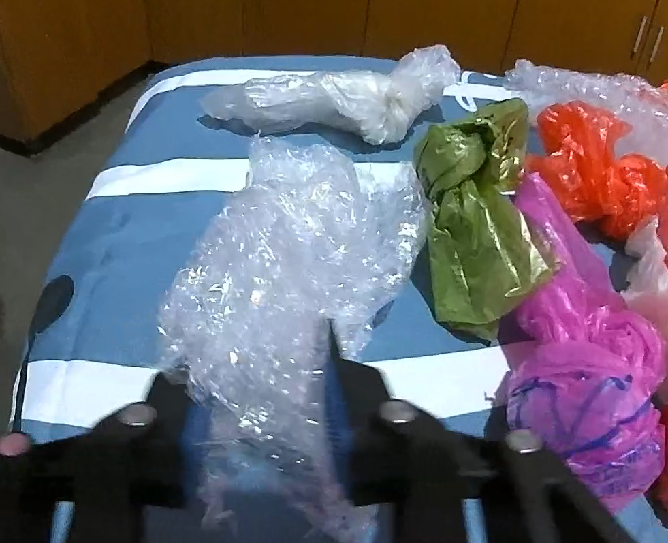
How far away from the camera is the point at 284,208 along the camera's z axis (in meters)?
0.142

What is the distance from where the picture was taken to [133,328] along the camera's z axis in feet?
0.527

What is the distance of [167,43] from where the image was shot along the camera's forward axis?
3.893 ft

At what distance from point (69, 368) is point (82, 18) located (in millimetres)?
1218

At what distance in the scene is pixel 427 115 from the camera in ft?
1.001

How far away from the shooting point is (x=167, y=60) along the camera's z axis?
4.054 ft

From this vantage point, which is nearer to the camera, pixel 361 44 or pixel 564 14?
pixel 564 14

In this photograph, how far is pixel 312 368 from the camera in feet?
0.370

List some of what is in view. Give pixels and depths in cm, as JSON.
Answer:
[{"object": "white bag", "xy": [338, 101], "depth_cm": 24.4}, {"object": "olive bag", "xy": [474, 208], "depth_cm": 17.2}, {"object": "magenta bag", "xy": [583, 370], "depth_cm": 12.0}]

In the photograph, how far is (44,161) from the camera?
0.983 m

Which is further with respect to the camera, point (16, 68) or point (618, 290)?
point (16, 68)

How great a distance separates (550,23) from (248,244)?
1089 millimetres

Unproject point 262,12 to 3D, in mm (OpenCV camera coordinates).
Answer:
(-186, -744, 1034)

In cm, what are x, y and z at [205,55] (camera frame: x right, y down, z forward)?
(-40.4, -70.0, 118.8)

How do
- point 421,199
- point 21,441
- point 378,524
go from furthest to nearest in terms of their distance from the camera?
point 421,199 > point 378,524 > point 21,441

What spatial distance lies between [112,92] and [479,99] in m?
1.304

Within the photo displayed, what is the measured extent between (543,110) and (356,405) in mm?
220

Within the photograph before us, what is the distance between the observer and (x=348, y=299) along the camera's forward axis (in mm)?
140
